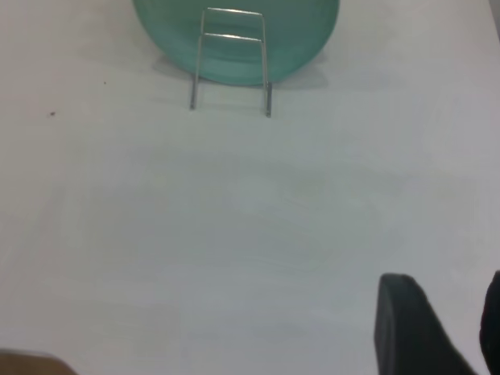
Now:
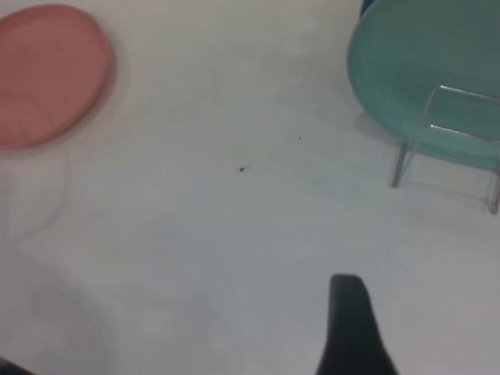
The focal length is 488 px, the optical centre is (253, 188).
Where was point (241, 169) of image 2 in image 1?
[52, 113]
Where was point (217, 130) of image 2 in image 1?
[24, 84]
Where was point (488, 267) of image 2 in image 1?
[270, 153]
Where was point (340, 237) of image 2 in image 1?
[154, 152]
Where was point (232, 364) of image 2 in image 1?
[70, 268]
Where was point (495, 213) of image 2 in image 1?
[269, 116]
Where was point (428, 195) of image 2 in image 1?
[220, 112]
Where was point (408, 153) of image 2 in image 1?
[200, 84]
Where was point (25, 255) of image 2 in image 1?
out of view
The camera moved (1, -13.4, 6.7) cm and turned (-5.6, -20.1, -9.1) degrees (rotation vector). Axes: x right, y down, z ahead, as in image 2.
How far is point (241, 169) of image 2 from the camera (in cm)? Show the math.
In image 1: (52, 113)
Lens distortion: small
Corrected for the turn = (52, 113) rotated by (5.6, 20.1, 9.1) degrees = (248, 54)
Parallax in y = 54 − 169 = -115 px
Pixels from centre = 54 − 188 = -134 px
Depth = (focal length × move down − pixels from centre × move ahead) ÷ parallax = (488 × (-13.4) − (-134) × 6.7) ÷ (-115) = (-6539.2 − (-897.8)) ÷ (-115) = -5641.4 ÷ (-115) = 49.1 cm
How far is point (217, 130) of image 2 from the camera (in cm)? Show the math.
In image 1: (24, 84)
Lens distortion: small
Corrected for the turn = (24, 84) rotated by (5.6, 20.1, 9.1) degrees = (227, 24)
Parallax in y = 24 − 130 = -106 px
Pixels from centre = 24 − 188 = -164 px
Depth = (focal length × move down − pixels from centre × move ahead) ÷ parallax = (488 × (-13.4) − (-164) × 6.7) ÷ (-106) = (-6539.2 − (-1098.8)) ÷ (-106) = -5440.4 ÷ (-106) = 51.3 cm
